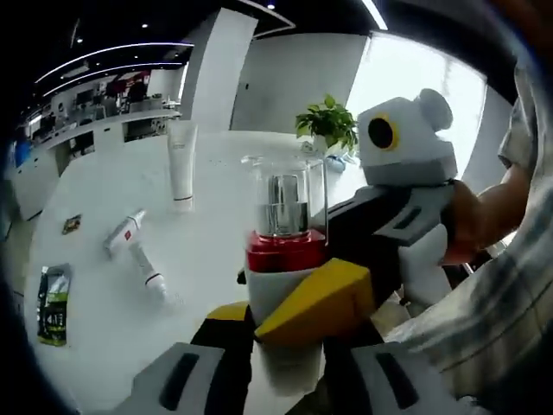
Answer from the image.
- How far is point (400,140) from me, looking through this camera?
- It's about 0.093 m away.
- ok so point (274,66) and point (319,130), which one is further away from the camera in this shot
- Point (274,66), by depth.
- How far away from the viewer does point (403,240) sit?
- 0.065 m, roughly.
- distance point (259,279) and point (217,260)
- Estimated: 0.227 m.
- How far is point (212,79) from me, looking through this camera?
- About 1.886 m from the camera.
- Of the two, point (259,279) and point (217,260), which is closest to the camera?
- The nearer one is point (259,279).
